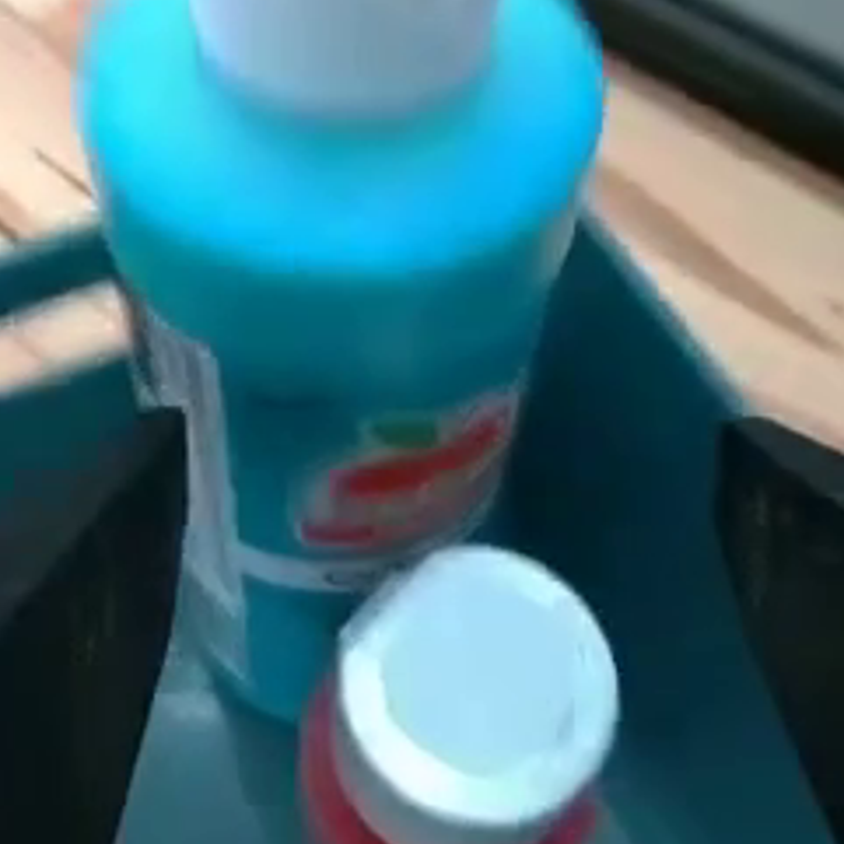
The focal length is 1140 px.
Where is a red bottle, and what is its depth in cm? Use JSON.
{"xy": [464, 709], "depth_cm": 10.7}
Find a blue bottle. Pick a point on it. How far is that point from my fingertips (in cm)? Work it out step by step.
Where the fingertips would meet: at (460, 457), depth: about 10.9 cm
Blue bottle: at (344, 85), depth: about 8.9 cm
Forward = object depth - fingertip depth = 8.9 - 10.9 = -2.0 cm
Right of the fingertips: about -1.1 cm
Down from the fingertips: about -3.2 cm
Distance = sqrt(forward^2 + right^2 + down^2) = sqrt((-2.0)^2 + (-1.1)^2 + (-3.2)^2) = 3.9 cm
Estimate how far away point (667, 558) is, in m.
0.17
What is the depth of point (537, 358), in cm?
19.1
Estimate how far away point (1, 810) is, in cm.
6.5
